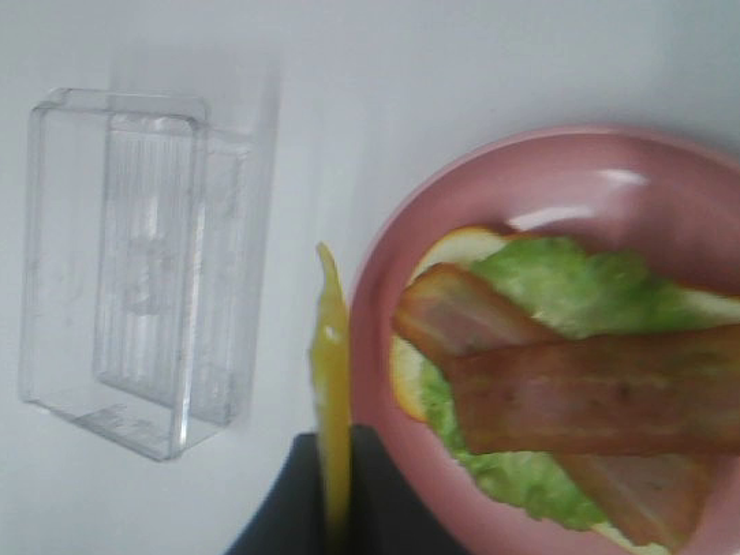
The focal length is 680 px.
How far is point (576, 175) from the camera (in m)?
0.274
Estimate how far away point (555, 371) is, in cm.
26.1
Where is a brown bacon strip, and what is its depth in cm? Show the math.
Location: (649, 394)
Endpoints: (602, 336), (602, 453)
Apparent span = 453 - 336 = 117 px
Physical span ≈ 4.3 cm
Distance from the camera = focal length × physical span / apparent span = 680 × 4.3 / 117 = 25.0 cm
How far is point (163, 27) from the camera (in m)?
0.400
